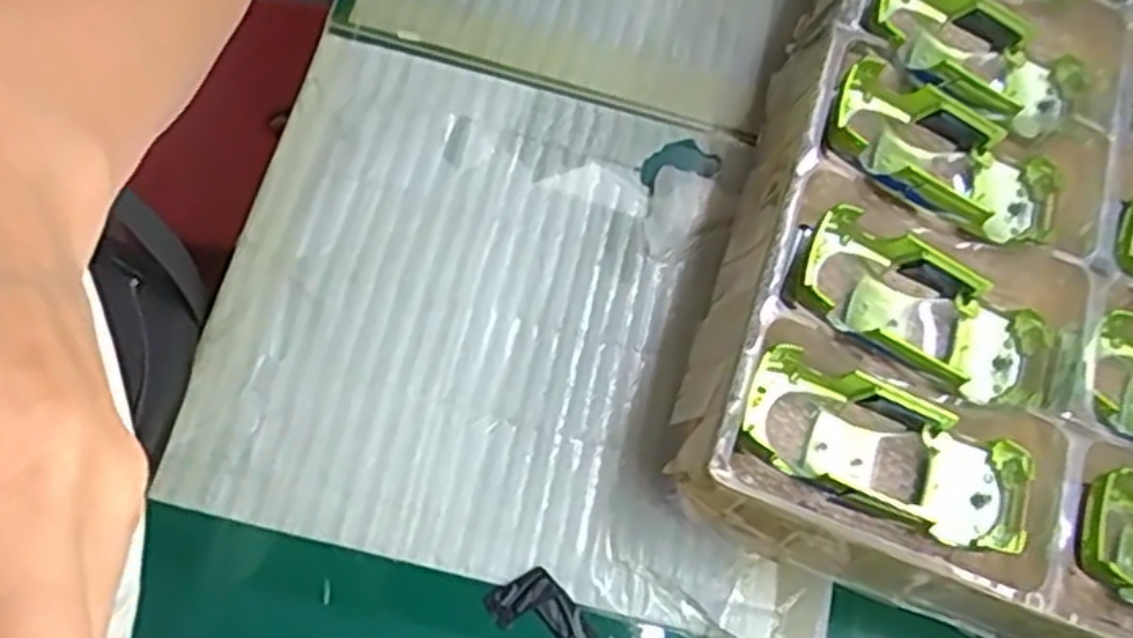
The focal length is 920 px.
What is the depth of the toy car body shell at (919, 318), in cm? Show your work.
Edges: (801, 241), (1052, 379)
True size ~ 13.8 cm
Apparent size = sqrt((1052 - 801)**2 + (379 - 241)**2) = 286 px
Depth = focal length * true size / apparent size = 920 * 13.8 / 286 = 44.4 cm
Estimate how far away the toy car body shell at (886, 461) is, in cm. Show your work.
Edges: (746, 394), (1025, 511)
True size ~ 13.5 cm
Apparent size = sqrt((1025 - 746)**2 + (511 - 394)**2) = 303 px
Depth = focal length * true size / apparent size = 920 * 13.5 / 303 = 41.0 cm
